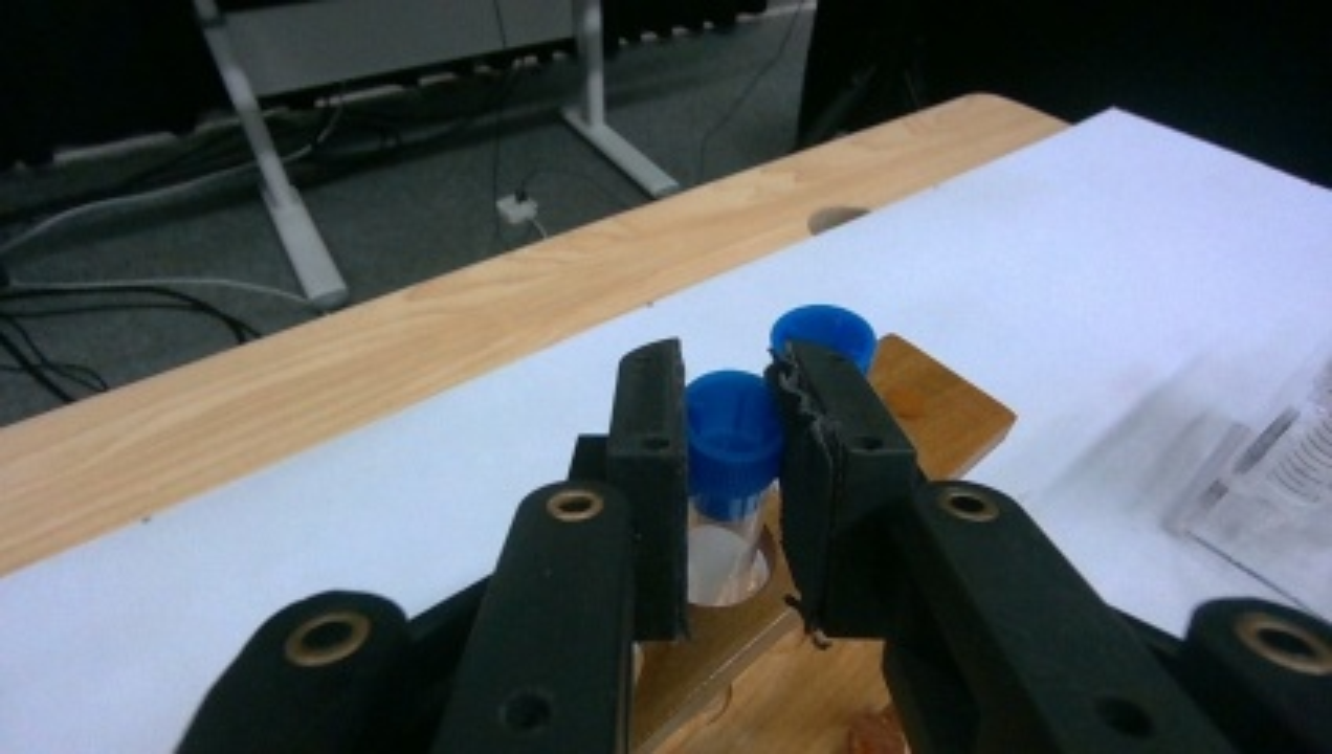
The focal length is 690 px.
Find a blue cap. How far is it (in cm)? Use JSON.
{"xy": [727, 400], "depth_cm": 9.3}
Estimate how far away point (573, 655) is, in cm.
5.1
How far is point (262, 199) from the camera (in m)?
1.507
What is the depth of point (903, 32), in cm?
130.6
